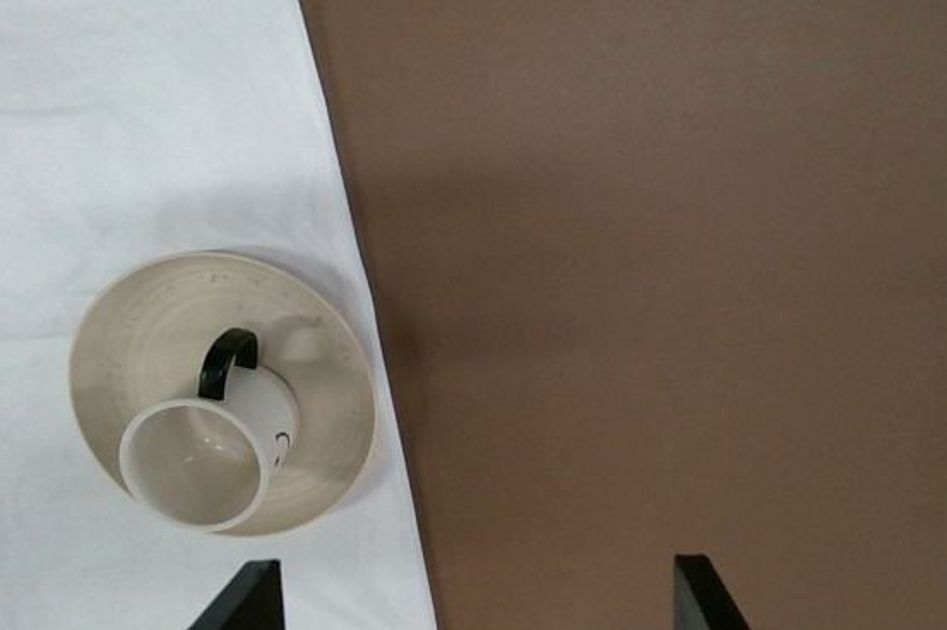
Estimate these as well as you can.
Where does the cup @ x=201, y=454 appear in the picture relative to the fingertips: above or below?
In the picture, the cup @ x=201, y=454 is above the fingertips.
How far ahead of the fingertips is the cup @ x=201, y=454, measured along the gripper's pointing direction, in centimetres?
Projected onto the approach axis, the distance from the fingertips to the cup @ x=201, y=454 comes to 33.9 cm.
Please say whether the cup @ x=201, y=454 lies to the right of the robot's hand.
No
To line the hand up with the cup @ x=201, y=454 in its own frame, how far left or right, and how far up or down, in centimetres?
To center the cup @ x=201, y=454 on the tool axis, the gripper moves 23.3 cm left and 7.7 cm down.
